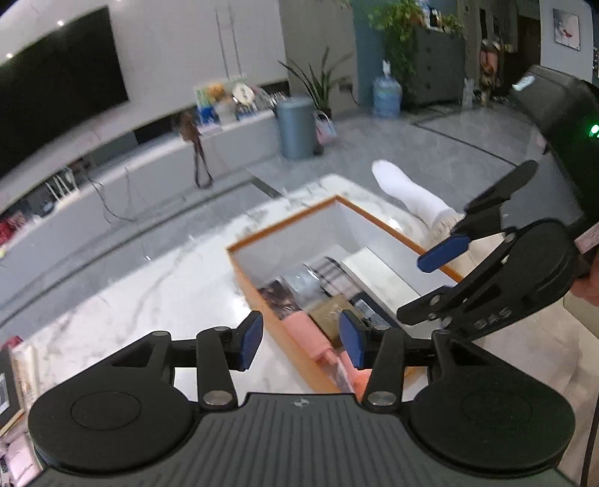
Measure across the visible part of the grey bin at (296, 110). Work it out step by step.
Physical span ≈ 23.3 cm
Edges: (279, 129), (315, 126)
Span in the image = √((315 - 279)² + (129 - 126)²) = 36 px
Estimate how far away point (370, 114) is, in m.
2.50
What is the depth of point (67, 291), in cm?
112.5
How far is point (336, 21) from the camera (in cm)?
178.6
